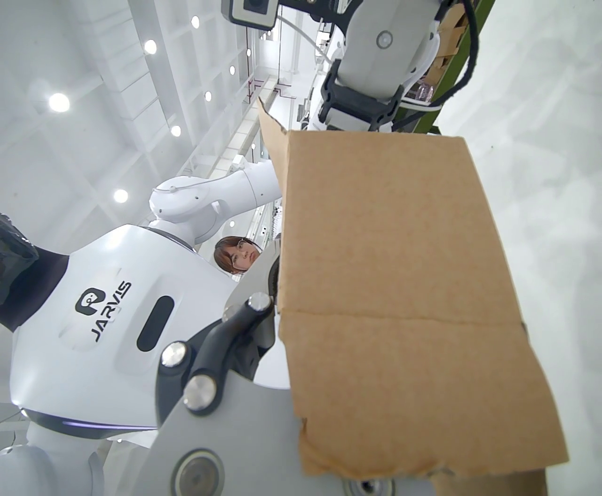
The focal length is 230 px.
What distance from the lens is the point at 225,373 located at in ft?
0.20

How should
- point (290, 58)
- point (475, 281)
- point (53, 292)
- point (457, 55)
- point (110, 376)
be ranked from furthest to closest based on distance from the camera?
point (290, 58) > point (457, 55) > point (53, 292) > point (110, 376) > point (475, 281)

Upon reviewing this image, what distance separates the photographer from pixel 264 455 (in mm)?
47

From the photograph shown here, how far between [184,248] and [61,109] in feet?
15.29

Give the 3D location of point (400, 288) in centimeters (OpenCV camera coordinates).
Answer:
(3.3, 1.5, 6.5)

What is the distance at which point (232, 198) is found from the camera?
467mm

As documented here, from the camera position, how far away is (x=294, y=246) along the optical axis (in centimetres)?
7.3

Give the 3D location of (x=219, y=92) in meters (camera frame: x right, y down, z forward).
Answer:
(-1.841, -3.803, 5.730)

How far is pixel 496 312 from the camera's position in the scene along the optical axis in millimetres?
62

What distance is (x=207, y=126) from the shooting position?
5.57 metres

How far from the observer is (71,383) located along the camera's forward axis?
229 mm

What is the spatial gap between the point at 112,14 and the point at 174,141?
2.25 metres

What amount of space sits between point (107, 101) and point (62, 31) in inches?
42.67

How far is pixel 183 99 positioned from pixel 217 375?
19.539 feet

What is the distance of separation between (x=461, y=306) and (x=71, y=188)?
5.02 m

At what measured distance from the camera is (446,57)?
620 mm

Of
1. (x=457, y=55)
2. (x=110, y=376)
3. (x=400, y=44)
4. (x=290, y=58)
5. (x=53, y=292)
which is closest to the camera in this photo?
(x=400, y=44)

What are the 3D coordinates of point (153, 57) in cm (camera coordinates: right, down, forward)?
(-255.5, -337.2, 396.1)

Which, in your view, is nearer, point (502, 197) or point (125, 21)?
point (502, 197)

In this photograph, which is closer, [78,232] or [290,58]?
[78,232]

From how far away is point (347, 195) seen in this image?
8.3 cm

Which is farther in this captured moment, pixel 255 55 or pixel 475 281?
pixel 255 55
